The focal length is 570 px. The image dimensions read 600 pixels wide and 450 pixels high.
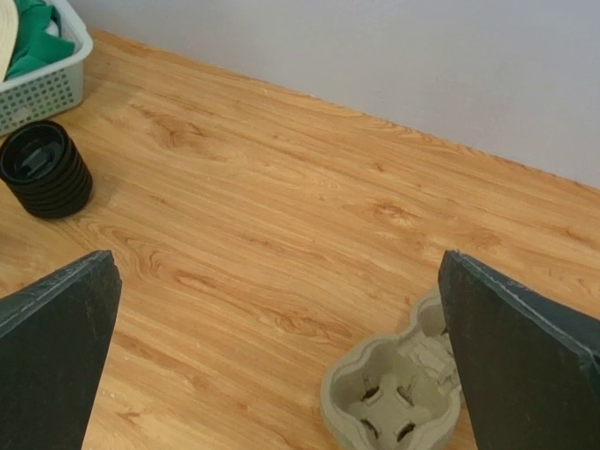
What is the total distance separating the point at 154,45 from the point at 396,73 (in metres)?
0.40

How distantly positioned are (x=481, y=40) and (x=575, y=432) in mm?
639

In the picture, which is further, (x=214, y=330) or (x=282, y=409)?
(x=214, y=330)

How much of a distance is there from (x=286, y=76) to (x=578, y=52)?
38.6cm

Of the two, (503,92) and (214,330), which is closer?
(214,330)

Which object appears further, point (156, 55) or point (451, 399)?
point (156, 55)

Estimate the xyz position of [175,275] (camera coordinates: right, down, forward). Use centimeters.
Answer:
(-14.5, 5.7, 65.2)

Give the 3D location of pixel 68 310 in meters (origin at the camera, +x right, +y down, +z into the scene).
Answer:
(-0.047, 0.017, 0.115)

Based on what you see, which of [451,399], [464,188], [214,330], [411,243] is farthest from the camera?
[464,188]

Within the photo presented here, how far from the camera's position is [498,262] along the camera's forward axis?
0.67m

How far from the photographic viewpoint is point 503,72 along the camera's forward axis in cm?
66.8

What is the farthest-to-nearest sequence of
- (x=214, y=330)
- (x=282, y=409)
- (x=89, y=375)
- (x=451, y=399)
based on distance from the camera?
(x=214, y=330) → (x=282, y=409) → (x=451, y=399) → (x=89, y=375)

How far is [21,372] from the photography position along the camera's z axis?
3.72 inches

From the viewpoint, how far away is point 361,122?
0.80 metres

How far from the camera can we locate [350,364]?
1.694 feet

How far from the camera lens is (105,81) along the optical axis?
0.84 m

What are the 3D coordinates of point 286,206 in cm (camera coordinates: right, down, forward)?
(-1.8, -2.4, 71.2)

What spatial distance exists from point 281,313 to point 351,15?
37.5 centimetres

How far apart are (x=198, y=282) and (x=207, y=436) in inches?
6.70

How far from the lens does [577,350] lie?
84 mm

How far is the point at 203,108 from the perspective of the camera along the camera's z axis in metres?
0.81

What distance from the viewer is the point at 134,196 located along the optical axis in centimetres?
71.7

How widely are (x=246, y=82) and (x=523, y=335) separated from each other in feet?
2.59
